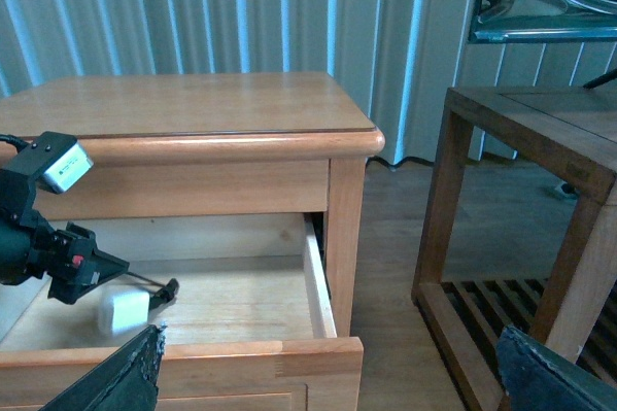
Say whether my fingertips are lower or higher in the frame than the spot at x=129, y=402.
higher

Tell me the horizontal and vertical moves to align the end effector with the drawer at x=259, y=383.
29 millimetres to the left, then 163 millimetres down

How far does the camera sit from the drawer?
293 millimetres

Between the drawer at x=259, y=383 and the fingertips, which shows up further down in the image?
the drawer at x=259, y=383

